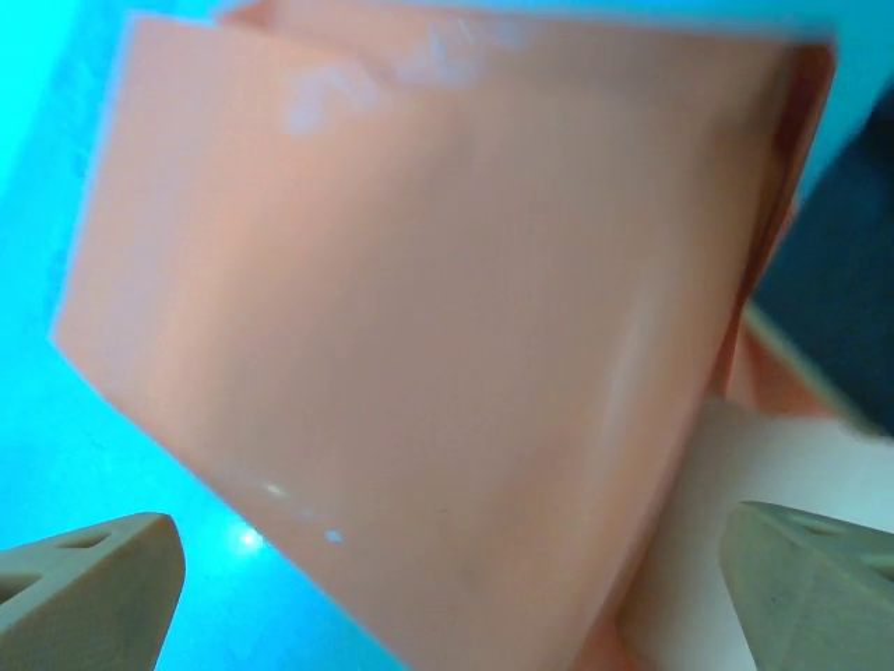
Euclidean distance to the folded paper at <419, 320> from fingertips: 1.9 inches
